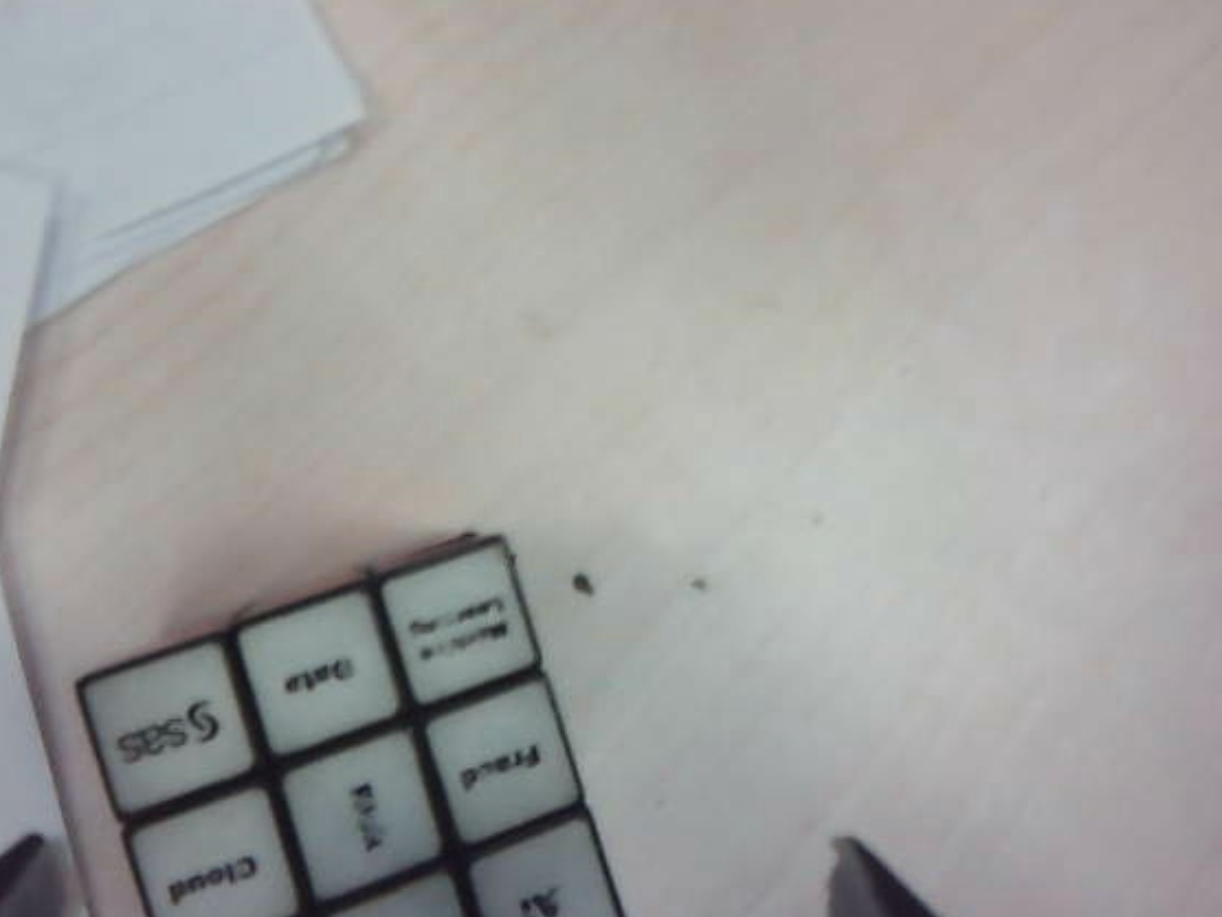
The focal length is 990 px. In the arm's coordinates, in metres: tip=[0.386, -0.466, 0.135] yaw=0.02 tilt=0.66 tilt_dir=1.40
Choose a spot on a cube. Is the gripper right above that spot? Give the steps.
Cube: at (429, 887)
Where the gripper would land: (425, 778)
Offset right in the picture ≈ 0.001 m
Offset up in the picture ≈ -0.014 m
Picture right, in the arm's axes = (cos(yaw), sin(yaw)) = (cos(0.02), sin(0.02)) = (1.000, 0.020)
Picture up, in the arm's axes = (-sin(yaw), cos(yaw)) = (-0.020, 1.000)
Move = offset right × picture right + offset up × picture up = 0.001 × (1.000, 0.020) + (-0.014) × (-0.020, 1.000) = (0.001, -0.014) m
Target = tip + move = (0.386, -0.466) + (0.001, -0.014) = (0.387, -0.480) m
Length of the move = √(0.001² + (-0.014)²) = 0.014 m
Lined up (within 0.02 m)? 0.014 < 0.02, so yes
